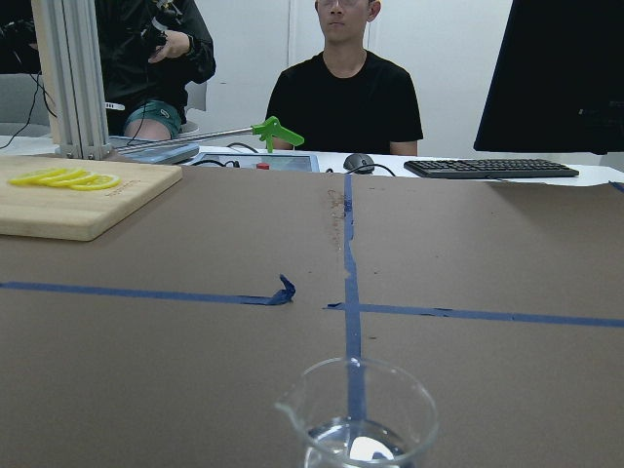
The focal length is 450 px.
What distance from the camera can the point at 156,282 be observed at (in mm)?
349

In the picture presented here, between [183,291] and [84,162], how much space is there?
15.08 inches

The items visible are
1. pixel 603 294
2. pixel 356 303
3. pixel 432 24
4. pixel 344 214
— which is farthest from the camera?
pixel 432 24

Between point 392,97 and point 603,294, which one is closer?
point 603,294

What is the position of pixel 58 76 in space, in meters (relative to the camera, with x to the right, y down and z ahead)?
(-0.362, -0.221, 0.638)

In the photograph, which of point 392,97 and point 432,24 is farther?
point 432,24

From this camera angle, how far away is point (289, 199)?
564 mm

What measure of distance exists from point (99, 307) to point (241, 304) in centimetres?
9.6

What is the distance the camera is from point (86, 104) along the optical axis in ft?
2.128

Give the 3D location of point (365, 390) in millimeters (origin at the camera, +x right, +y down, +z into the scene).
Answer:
(28, 86, 244)

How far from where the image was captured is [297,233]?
45.6 cm

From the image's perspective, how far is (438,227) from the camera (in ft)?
1.619

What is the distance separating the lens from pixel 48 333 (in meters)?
0.281

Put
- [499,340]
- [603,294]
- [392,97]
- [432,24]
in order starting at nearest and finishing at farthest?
[499,340] → [603,294] → [392,97] → [432,24]

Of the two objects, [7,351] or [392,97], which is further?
[392,97]

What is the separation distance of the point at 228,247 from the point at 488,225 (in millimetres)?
289

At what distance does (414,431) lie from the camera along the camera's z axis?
21.8 cm

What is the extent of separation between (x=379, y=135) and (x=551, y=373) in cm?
124.4

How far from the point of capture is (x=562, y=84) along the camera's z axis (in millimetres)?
718

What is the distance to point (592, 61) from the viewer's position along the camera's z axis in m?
0.714

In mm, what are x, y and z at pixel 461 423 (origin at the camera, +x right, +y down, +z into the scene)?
(75, 96, 226)

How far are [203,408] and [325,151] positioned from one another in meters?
1.300

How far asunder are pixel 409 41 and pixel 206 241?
2333mm
